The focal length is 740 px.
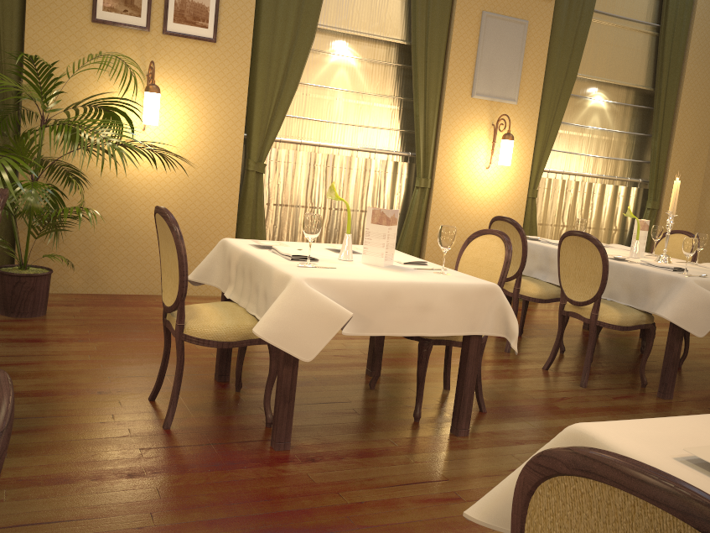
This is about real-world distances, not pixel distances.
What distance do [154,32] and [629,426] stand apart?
4.96 metres

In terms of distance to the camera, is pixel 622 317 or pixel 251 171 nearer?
pixel 622 317

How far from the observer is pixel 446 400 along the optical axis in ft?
13.3

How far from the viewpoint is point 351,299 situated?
3.10 m

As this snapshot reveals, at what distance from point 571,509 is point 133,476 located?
218cm

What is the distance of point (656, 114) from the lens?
7.94 metres

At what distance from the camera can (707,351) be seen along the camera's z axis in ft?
20.1

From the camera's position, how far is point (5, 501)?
247cm

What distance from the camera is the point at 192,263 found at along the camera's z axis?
19.7 ft

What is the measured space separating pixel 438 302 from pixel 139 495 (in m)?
1.47

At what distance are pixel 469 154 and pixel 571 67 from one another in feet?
4.68

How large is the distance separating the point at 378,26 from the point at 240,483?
15.5 feet

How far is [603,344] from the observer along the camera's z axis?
234 inches

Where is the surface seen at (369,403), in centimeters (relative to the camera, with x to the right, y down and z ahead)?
(7, 71, 388)

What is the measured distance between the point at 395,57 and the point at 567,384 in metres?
3.47

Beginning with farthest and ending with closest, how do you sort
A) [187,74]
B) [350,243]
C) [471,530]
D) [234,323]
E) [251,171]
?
1. [251,171]
2. [187,74]
3. [350,243]
4. [234,323]
5. [471,530]

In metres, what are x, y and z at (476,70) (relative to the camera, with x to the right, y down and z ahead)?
(1.11, -1.79, 6.81)

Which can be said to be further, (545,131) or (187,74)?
(545,131)

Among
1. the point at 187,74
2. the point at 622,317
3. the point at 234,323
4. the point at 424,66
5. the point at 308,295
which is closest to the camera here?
the point at 308,295

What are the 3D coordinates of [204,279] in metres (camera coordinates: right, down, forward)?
(-0.80, 0.07, 3.96)

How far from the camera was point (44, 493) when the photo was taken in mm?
2556

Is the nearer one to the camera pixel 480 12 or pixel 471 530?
pixel 471 530

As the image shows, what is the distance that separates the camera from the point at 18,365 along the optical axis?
12.6ft
